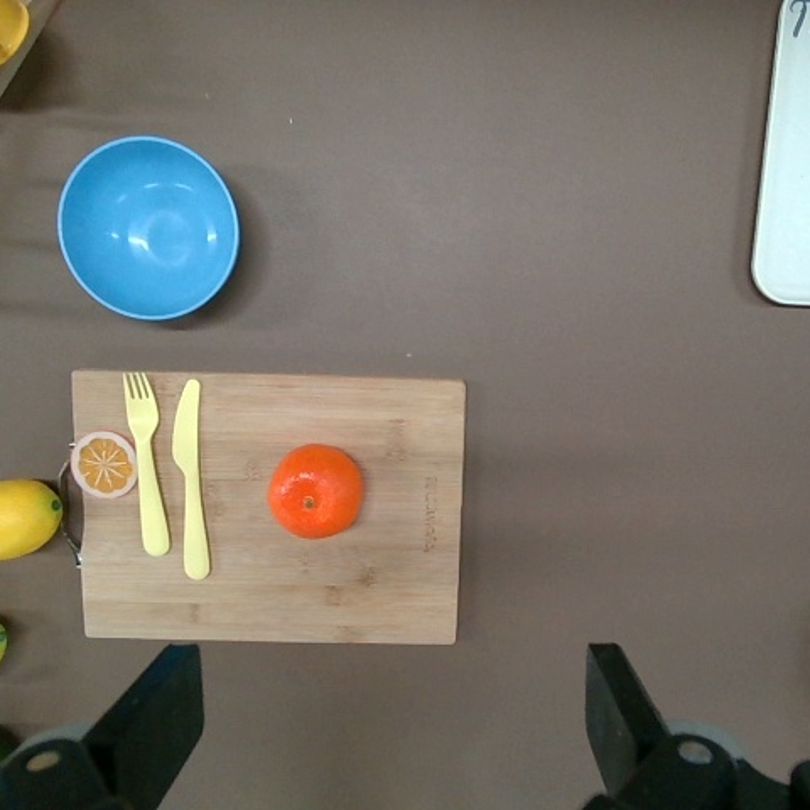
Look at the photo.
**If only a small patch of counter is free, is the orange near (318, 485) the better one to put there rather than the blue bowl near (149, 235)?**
yes

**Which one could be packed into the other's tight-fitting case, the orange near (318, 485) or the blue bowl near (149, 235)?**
the orange

